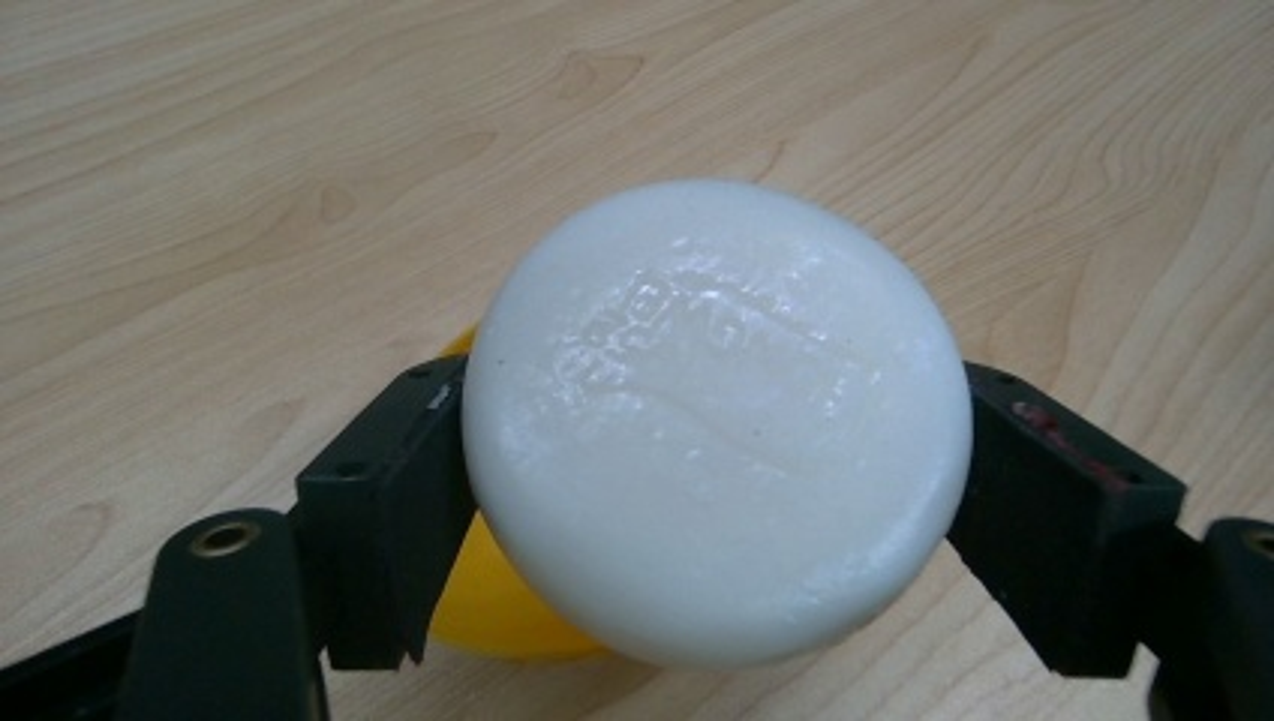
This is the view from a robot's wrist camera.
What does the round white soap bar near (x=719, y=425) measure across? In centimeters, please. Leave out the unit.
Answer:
5.8
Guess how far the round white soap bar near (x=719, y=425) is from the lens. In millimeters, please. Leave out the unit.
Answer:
74
